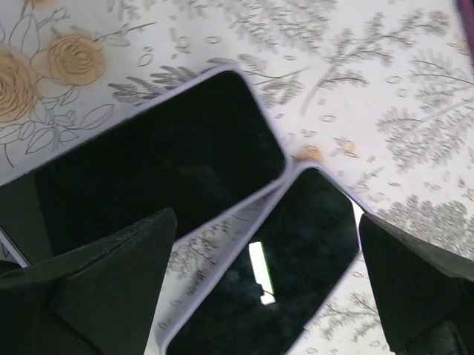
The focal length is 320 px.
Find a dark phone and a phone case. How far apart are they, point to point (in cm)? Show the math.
Dark phone: pixel (189, 157), depth ≈ 17.6 cm
Phone case: pixel (37, 160), depth ≈ 16.4 cm
Offset in the image plane ≈ 7.7 cm
Depth offset = 17.6 - 16.4 = 1.2 cm
Straight-line distance = sqrt(offset in the image plane^2 + depth offset^2) = sqrt(7.7^2 + 1.2^2) = 7.8 cm
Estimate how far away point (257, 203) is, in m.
0.199
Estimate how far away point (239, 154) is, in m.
0.182
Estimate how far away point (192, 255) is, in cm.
19.3
